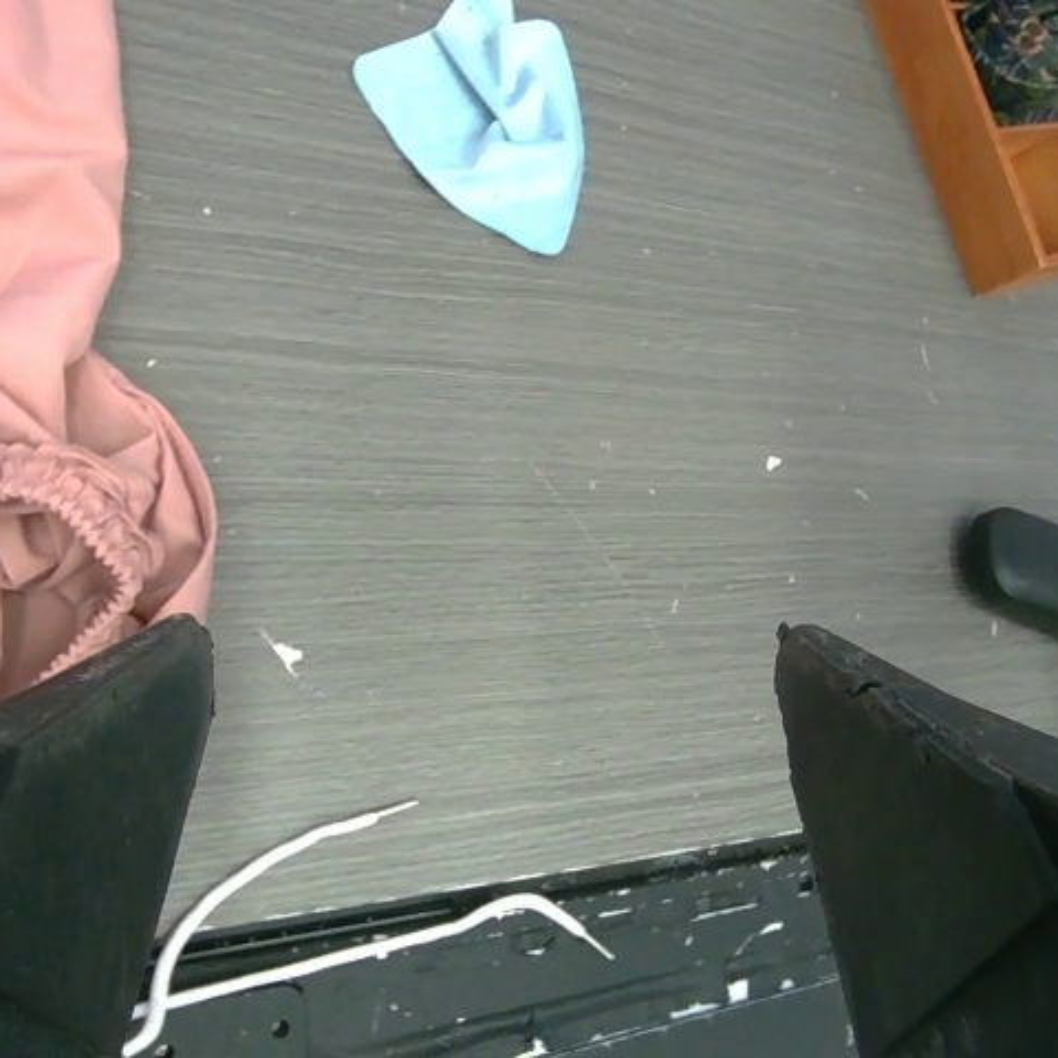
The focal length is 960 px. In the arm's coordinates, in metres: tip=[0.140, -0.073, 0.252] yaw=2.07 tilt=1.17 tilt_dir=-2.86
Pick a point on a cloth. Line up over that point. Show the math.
Cloth: pixel (470, 89)
Going straight down, the gripper lands at: (206, 720)
Gap right in the image ≈ 0.100 m
Gap up in the image ≈ 0.307 m
Image right, in the arm's axes = (cos(yaw), sin(yaw)) = (cos(2.07), sin(2.07)) = (-0.479, 0.878)
Image up, in the arm's axes = (-sin(yaw), cos(yaw)) = (-0.878, -0.479)
Move = gap right * image right + gap up * image up = 0.100 * (-0.479, 0.878) + 0.307 * (-0.878, -0.479) = (-0.317, -0.059) m
New position = tip + move = (0.140, -0.073) + (-0.317, -0.059) = (-0.177, -0.132) m
Distance to move = sqrt((-0.317)^2 + (-0.059)^2) = 0.322 m
Already lined up (within 0.02 m)? 0.322 >= 0.02, so no
